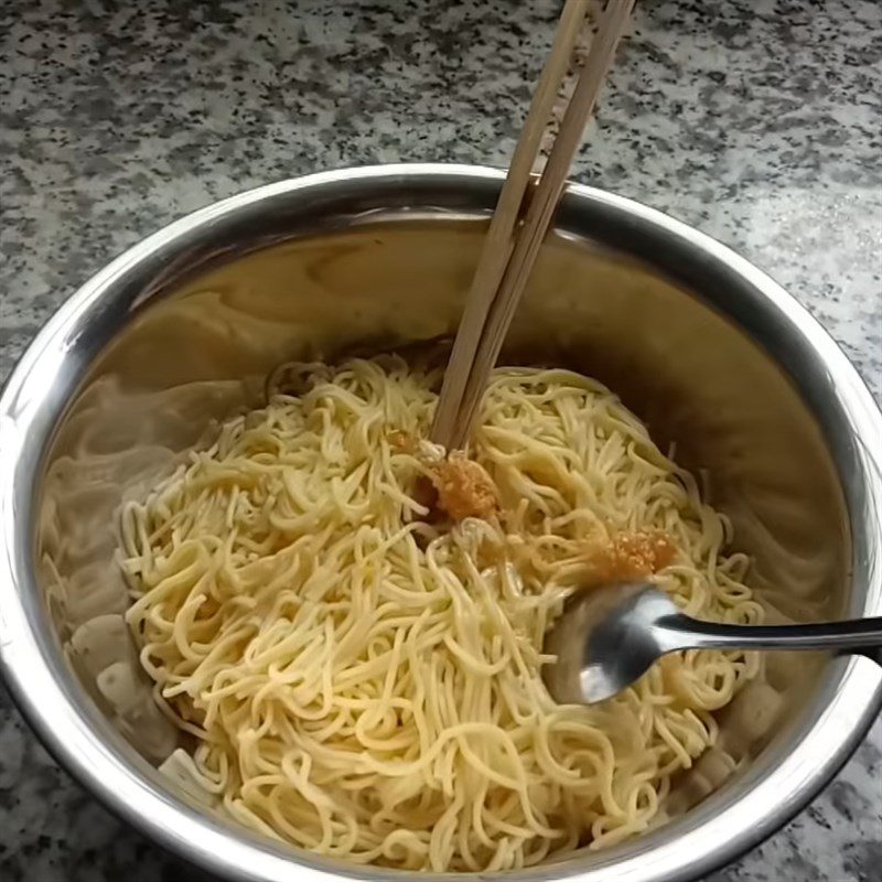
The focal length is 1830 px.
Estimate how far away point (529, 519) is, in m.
0.551
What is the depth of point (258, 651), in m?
0.512
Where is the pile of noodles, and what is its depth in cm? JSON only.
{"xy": [422, 621], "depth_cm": 52.0}
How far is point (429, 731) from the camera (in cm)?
50.1
